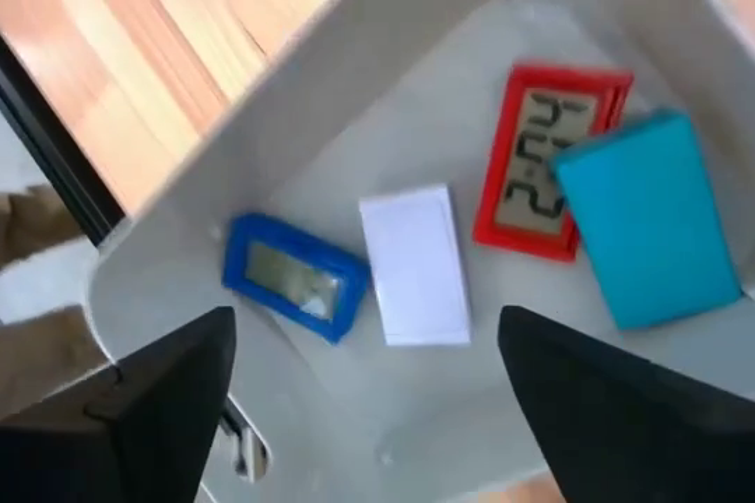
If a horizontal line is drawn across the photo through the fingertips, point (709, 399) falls below it.
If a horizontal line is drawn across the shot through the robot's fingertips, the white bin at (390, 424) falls below it.
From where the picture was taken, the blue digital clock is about 20.2 centimeters away.
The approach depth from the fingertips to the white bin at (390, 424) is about 7.1 centimeters.
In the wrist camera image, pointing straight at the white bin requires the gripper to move down.
